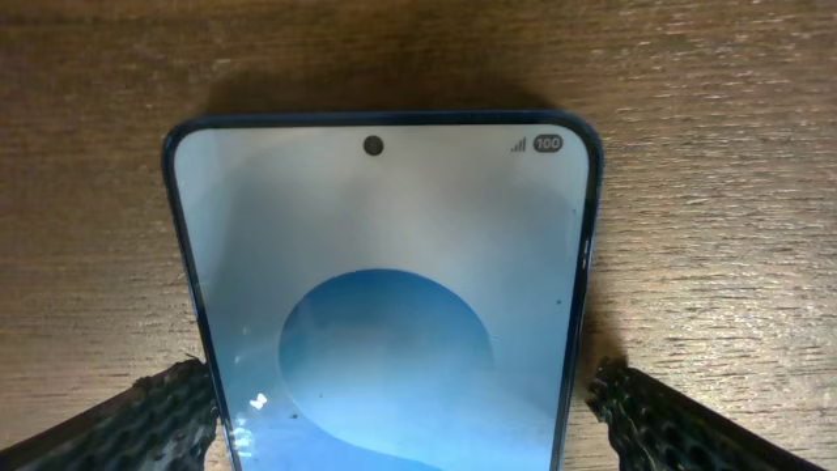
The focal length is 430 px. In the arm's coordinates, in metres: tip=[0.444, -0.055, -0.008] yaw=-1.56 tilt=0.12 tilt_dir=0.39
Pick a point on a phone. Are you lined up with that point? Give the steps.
Phone: at (385, 229)
Going straight down, the gripper lands at: (414, 386)
Gap right in the picture ≈ -0.006 m
Gap up in the picture ≈ 0.038 m
Picture right, in the arm's axes = (cos(yaw), sin(yaw)) = (cos(-1.56), sin(-1.56)) = (0.011, -1.000)
Picture up, in the arm's axes = (-sin(yaw), cos(yaw)) = (1.000, 0.011)
Move = gap right * picture right + gap up * picture up = -0.006 * (0.011, -1.000) + 0.038 * (1.000, 0.011) = (0.038, 0.006) m
Goal = tip + move = (0.444, -0.055) + (0.038, 0.006) = (0.482, -0.049) m
Distance to move = sqrt(0.038^2 + 0.006^2) = 0.038 m
Lined up (within 0.02 m)? 0.038 >= 0.02, so no
